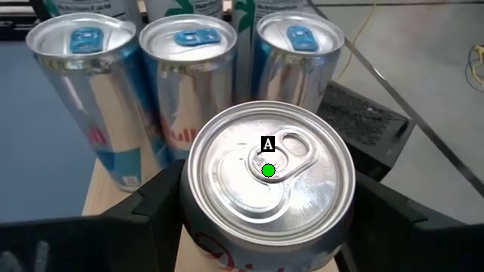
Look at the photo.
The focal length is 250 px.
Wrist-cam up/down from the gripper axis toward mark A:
up
